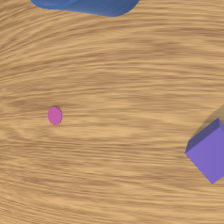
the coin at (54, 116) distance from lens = 29.2 centimetres
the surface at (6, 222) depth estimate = 40.7 centimetres
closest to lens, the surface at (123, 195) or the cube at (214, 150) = the cube at (214, 150)
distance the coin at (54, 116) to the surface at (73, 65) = 6.8 centimetres
